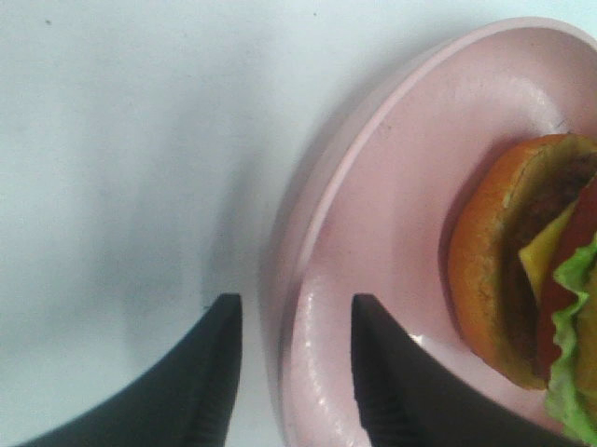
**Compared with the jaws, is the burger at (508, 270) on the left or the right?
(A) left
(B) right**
B

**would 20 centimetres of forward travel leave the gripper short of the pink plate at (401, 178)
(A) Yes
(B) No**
B

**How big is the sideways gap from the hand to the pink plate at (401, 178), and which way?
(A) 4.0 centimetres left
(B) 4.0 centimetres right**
B

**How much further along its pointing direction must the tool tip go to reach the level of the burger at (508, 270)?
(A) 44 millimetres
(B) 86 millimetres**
A

